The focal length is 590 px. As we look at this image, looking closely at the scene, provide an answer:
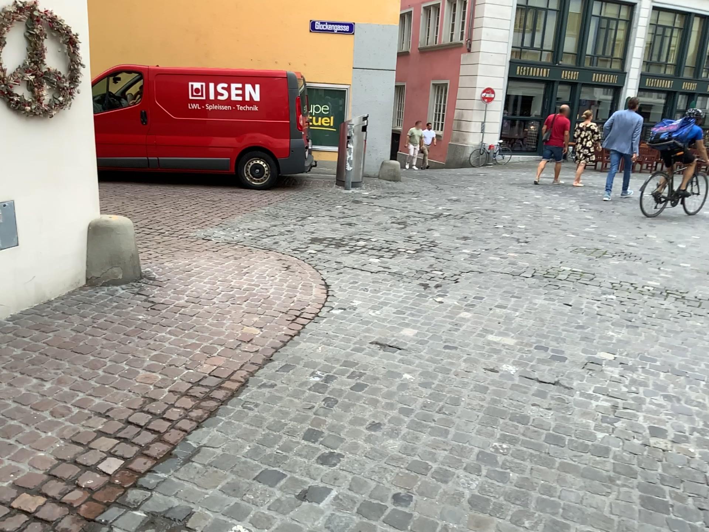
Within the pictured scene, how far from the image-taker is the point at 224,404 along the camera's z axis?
9.65 ft

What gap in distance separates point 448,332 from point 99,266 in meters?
2.59

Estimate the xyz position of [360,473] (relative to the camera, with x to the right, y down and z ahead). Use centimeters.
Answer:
(5, 84, 239)

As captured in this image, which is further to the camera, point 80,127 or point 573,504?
point 80,127

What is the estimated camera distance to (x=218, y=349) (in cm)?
354

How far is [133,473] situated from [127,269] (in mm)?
2405

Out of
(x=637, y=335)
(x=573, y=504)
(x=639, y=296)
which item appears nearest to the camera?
(x=573, y=504)

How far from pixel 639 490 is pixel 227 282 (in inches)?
128

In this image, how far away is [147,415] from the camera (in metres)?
2.78

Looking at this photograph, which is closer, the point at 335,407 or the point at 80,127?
the point at 335,407

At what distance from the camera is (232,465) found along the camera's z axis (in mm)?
2441

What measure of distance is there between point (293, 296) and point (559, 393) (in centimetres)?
215

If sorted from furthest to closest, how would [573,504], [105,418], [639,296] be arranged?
[639,296] > [105,418] > [573,504]

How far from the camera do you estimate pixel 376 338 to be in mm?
3801

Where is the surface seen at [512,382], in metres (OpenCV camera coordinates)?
(0.89, 0.63, 3.20)

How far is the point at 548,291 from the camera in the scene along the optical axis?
484cm

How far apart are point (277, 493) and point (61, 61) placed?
3.19 meters

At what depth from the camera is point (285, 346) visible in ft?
12.0

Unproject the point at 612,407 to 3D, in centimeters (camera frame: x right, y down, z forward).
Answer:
(132, 71, 296)

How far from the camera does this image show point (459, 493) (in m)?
2.29

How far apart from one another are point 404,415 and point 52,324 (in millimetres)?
2308

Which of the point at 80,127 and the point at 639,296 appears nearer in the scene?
the point at 80,127

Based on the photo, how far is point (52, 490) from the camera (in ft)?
7.35
